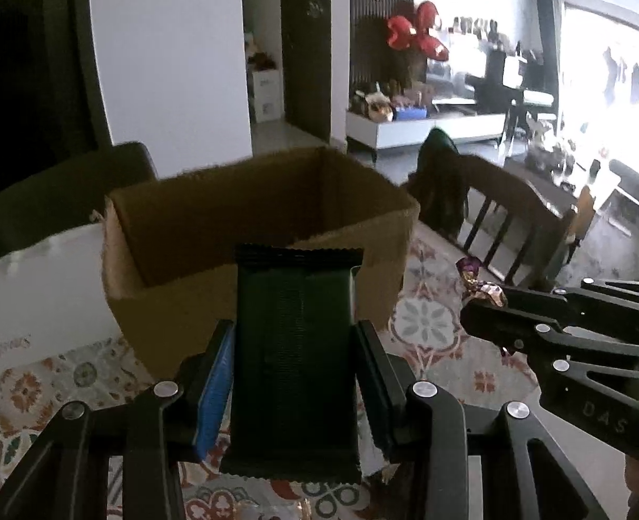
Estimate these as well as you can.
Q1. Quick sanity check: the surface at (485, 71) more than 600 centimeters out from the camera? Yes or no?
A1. No.

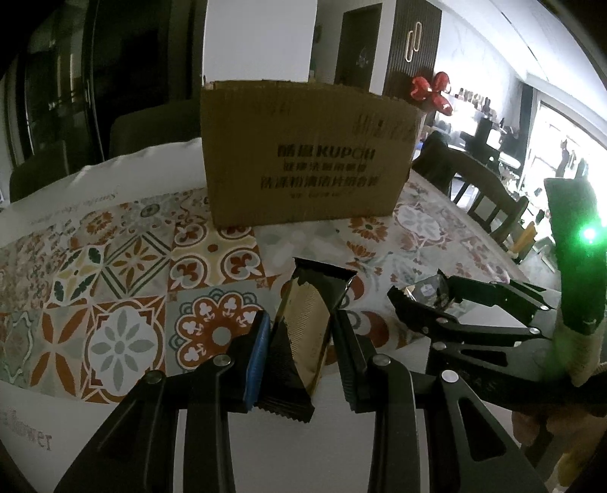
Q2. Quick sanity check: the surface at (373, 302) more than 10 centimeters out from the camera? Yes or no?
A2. Yes.

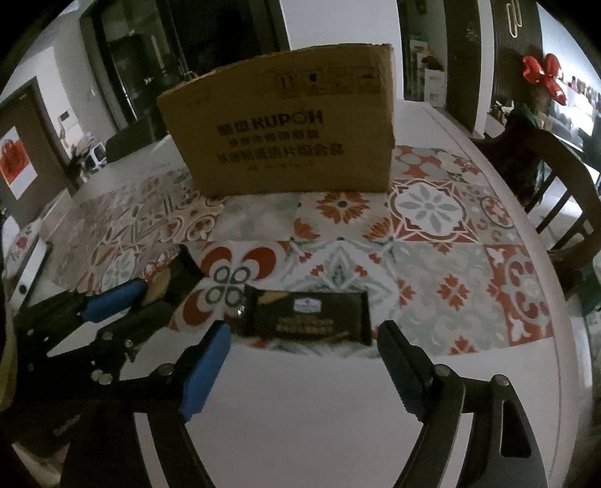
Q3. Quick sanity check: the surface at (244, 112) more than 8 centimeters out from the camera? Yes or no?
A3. Yes.

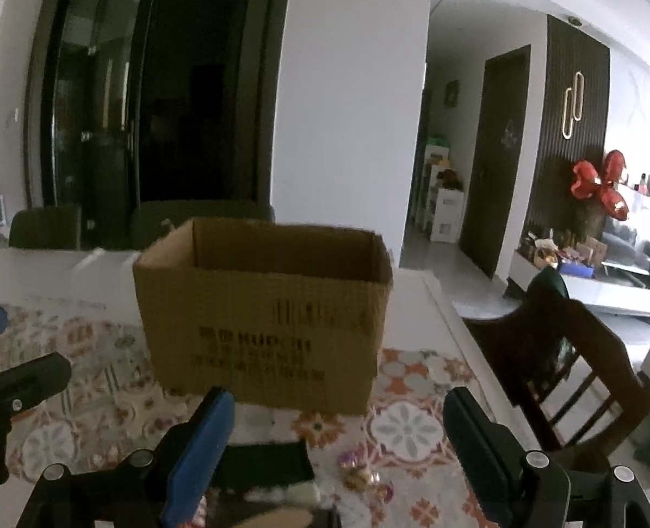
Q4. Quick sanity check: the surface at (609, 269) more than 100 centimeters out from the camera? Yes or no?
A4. Yes.

